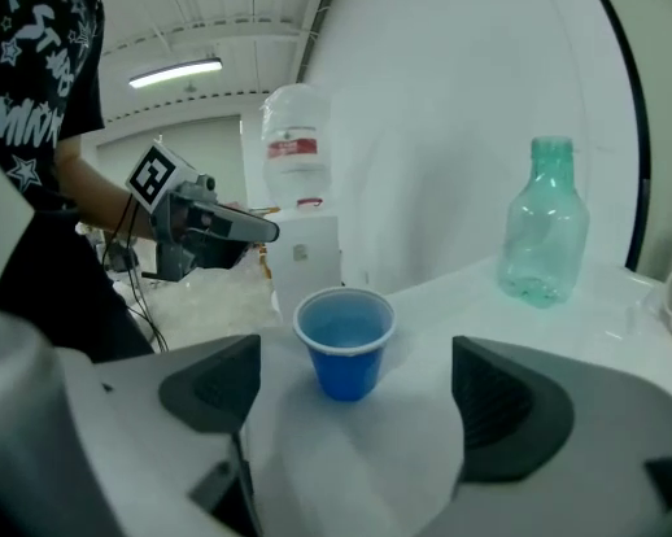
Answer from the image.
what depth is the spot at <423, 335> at approx. 8.4 in
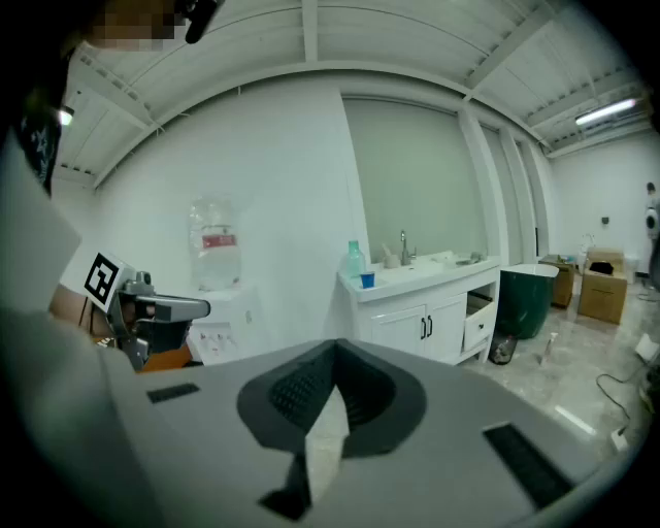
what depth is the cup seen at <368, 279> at approx. 26.9 in
